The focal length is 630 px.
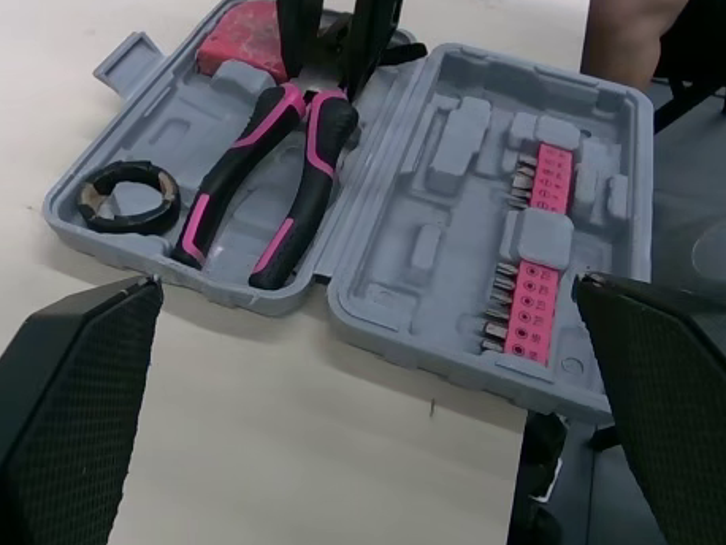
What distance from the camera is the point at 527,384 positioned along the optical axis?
0.721 feet

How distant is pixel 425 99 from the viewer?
0.316m

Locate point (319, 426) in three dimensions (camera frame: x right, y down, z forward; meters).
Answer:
(-0.016, 0.055, 0.225)

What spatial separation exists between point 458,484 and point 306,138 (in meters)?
0.154

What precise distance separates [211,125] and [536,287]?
172 millimetres

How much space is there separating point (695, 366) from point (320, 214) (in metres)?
0.198

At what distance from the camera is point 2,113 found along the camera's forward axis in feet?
1.016

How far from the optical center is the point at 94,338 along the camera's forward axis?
2.85 inches

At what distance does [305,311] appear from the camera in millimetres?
255

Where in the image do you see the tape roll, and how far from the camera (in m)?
(89, 198), 0.262 m

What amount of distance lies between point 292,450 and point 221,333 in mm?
55

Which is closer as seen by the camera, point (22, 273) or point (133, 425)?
point (133, 425)

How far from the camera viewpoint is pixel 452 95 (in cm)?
33.8

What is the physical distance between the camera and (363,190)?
0.908 ft

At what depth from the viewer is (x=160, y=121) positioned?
302 mm

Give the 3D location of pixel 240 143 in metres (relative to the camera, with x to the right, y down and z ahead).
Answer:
(-0.055, -0.058, 0.273)

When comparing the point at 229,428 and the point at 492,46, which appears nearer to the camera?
the point at 229,428

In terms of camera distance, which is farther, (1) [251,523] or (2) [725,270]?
(2) [725,270]
